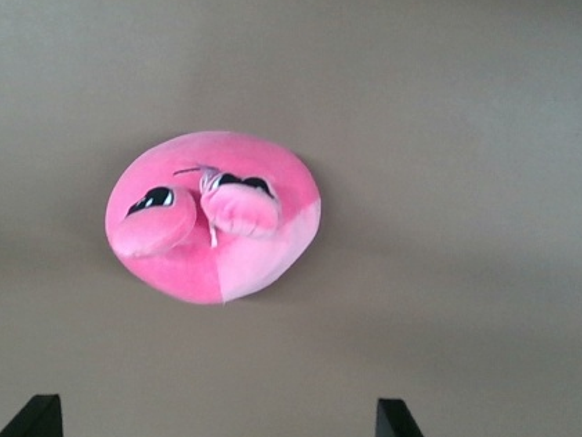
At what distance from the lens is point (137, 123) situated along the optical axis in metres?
0.522

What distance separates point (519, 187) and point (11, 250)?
524mm

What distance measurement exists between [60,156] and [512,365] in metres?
0.520

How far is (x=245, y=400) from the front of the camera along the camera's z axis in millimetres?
580

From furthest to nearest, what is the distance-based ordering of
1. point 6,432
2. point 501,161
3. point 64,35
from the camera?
point 501,161 → point 64,35 → point 6,432

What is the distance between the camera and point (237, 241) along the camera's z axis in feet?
1.297

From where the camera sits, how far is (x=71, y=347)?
563mm

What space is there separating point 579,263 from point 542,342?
9.1 cm

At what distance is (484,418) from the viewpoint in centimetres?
59.2

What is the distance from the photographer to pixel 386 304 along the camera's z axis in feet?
1.854

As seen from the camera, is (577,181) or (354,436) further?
(354,436)

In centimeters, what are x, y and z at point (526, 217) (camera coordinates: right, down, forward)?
(23.7, -0.1, 55.3)

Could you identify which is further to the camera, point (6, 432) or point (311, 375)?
point (311, 375)

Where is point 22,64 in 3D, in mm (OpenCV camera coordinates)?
(-264, -152, 508)

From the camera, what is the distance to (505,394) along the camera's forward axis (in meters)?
0.588

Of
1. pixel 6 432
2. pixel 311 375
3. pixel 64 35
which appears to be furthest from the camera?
pixel 311 375

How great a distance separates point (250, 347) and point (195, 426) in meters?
0.112

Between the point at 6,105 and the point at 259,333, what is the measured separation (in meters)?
0.346

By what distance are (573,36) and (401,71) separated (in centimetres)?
16.6

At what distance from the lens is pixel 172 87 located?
1.697 feet

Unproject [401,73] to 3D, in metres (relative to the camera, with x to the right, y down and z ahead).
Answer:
(0.106, -0.140, 0.524)

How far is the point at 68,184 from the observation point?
53.1 cm

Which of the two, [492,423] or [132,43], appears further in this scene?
[492,423]
